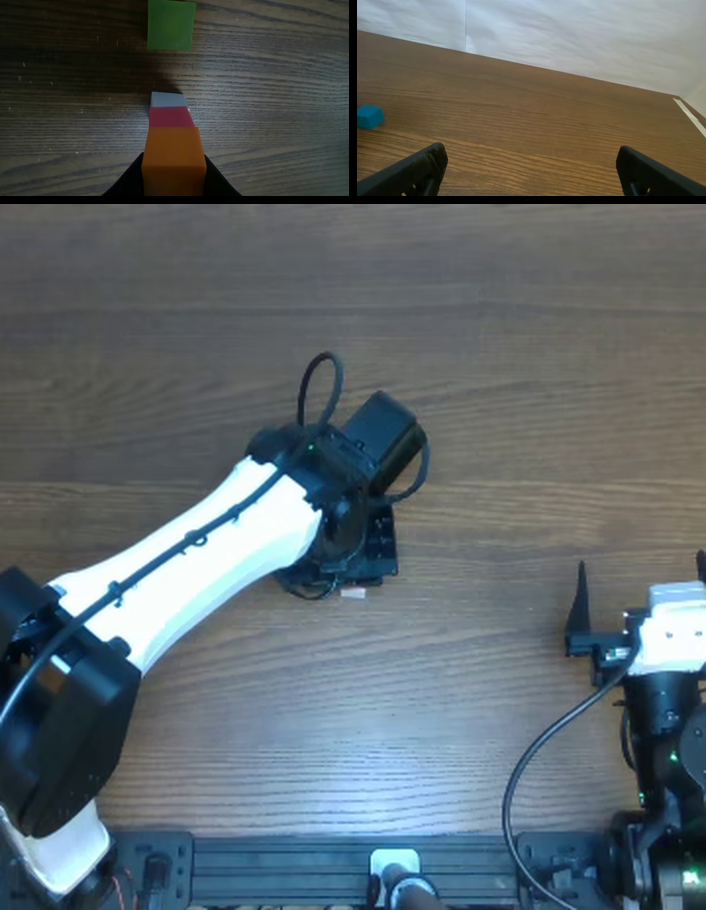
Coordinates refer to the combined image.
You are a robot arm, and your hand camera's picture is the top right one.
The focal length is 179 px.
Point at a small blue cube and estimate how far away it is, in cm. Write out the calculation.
Position in the image: (368, 116)
Edge pixels: (371, 105), (371, 129)
Size in pixels = 129 - 105 = 24 px
Physical size ~ 4.0 cm
Depth = focal length * physical size / size in pixels = 179 * 4.0 / 24 = 29.8 cm
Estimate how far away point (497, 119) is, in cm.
36.8
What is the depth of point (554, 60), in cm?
61.3
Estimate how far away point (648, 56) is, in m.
0.59
